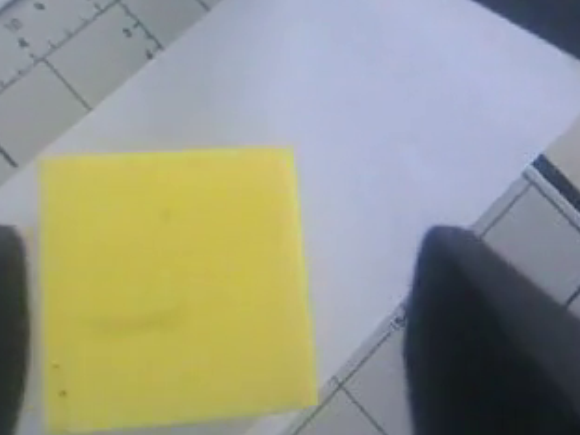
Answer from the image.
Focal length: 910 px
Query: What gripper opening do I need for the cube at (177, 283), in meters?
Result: 0.061 m.
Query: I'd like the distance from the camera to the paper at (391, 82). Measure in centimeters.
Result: 28.9 cm.
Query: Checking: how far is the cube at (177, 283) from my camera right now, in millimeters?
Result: 209 mm.
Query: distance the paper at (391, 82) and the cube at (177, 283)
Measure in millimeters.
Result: 112 mm.
